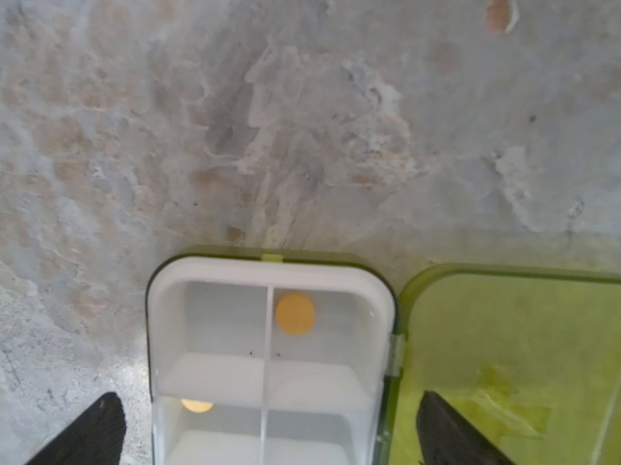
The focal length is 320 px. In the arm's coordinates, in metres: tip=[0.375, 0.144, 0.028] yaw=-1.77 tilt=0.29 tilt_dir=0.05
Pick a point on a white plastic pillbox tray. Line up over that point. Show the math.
White plastic pillbox tray: pixel (284, 435)
Where the gripper would land: (270, 374)
Offset right in the image ~ 0.005 m
Offset up in the image ~ -0.023 m
Image right, in the arm's axes = (cos(yaw), sin(yaw)) = (cos(-1.77), sin(-1.77)) = (-0.198, -0.980)
Image up, in the arm's axes = (-sin(yaw), cos(yaw)) = (0.980, -0.198)
Move = offset right * image right + offset up * image up = 0.005 * (-0.198, -0.980) + (-0.023) * (0.980, -0.198) = (-0.024, 0.000) m
Goal = tip + move = (0.375, 0.144) + (-0.024, 0.000) = (0.351, 0.144) m
Distance to move = sqrt((-0.024)**2 + 0.000**2) = 0.024 m
Lined up before the move (within 0.02 m)? 0.024 >= 0.02, so no
